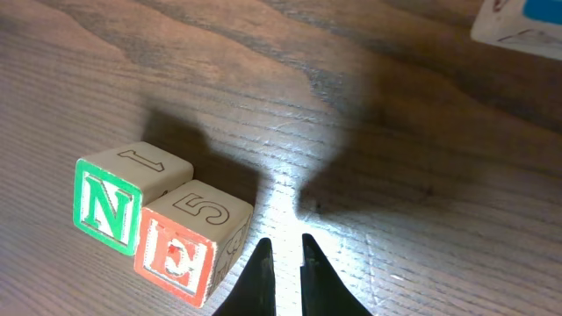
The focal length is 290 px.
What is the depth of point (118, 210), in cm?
9.9
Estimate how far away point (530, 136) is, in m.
0.081
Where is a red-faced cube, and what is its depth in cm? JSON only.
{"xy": [196, 219], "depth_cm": 9.6}
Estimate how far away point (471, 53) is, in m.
0.081
